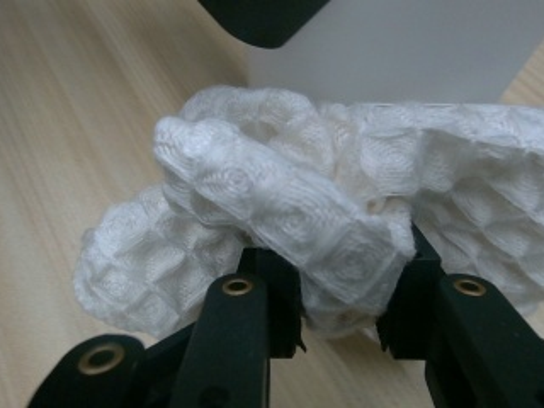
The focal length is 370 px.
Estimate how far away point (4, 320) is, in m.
0.123
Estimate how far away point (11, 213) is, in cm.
14.0
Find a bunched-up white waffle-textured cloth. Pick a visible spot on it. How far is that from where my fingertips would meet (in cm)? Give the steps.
Where the fingertips would meet: pixel (327, 225), depth ~ 11.2 cm
Bunched-up white waffle-textured cloth: pixel (364, 211), depth ~ 7.0 cm
Ahead = object depth - fingertip depth = 7.0 - 11.2 = -4.2 cm
Right of the fingertips ~ 0.4 cm
Down from the fingertips ~ -0.5 cm
Distance = sqrt(ahead**2 + right**2 + down**2) = sqrt((-4.2)**2 + 0.4**2 + (-0.5)**2) = 4.2 cm
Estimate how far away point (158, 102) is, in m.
0.168
